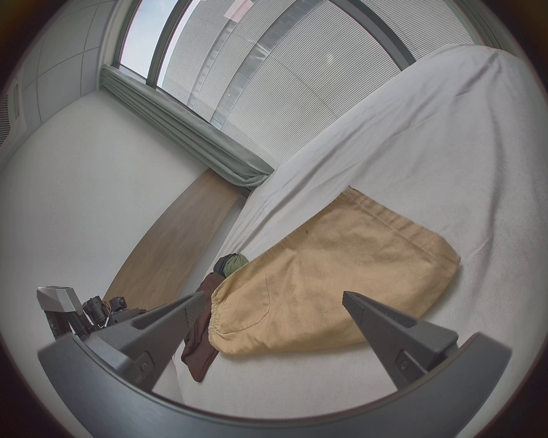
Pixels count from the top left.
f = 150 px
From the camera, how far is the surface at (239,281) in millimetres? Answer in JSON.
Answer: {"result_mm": 376}
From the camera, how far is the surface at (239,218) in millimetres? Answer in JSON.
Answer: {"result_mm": 1066}
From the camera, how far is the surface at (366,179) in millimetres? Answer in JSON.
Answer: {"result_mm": 272}
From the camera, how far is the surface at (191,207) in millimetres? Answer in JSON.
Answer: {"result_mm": 1035}
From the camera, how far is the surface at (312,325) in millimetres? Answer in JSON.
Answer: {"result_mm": 152}
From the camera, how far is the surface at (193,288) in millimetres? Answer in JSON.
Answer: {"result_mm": 834}
